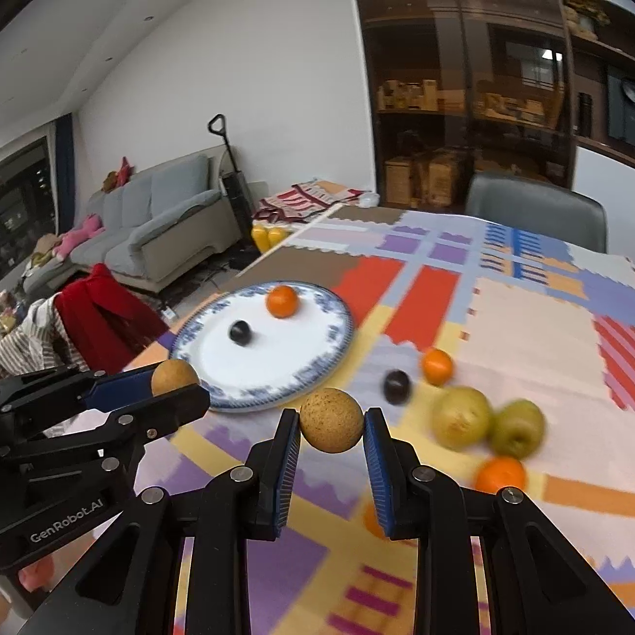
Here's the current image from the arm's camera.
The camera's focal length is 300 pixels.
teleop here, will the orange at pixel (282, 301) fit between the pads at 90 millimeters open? Yes
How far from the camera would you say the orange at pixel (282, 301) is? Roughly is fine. About 354 millimeters
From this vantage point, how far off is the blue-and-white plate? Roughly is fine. About 321 millimeters
